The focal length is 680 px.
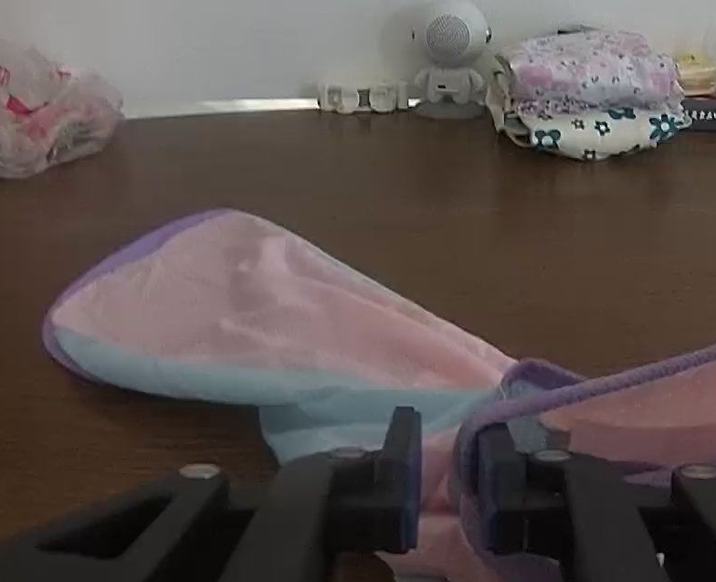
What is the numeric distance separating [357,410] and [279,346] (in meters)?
0.08

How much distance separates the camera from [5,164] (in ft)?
2.00

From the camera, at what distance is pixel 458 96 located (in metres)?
0.74

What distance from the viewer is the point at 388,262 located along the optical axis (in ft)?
1.37

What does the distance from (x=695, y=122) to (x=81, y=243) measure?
63.5 cm

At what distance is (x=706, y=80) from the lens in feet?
2.30

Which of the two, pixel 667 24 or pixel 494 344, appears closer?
pixel 494 344

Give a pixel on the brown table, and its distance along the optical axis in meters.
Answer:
[627,243], 0.429 meters

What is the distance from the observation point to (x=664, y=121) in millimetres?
568

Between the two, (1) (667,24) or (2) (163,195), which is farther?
(1) (667,24)

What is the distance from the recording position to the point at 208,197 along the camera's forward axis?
1.747ft

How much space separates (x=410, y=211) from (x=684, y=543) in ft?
1.39

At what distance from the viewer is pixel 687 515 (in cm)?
8.1

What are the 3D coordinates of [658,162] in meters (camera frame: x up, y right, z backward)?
(0.120, 0.277, -0.581)

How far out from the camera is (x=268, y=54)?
782 millimetres

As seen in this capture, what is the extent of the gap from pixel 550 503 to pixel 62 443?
243mm

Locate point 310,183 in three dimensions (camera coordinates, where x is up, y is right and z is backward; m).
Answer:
(0.088, -0.040, -0.554)

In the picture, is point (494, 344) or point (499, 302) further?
point (499, 302)

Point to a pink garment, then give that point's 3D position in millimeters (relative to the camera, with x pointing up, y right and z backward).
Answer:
(280,307), at (-8, -39, -340)
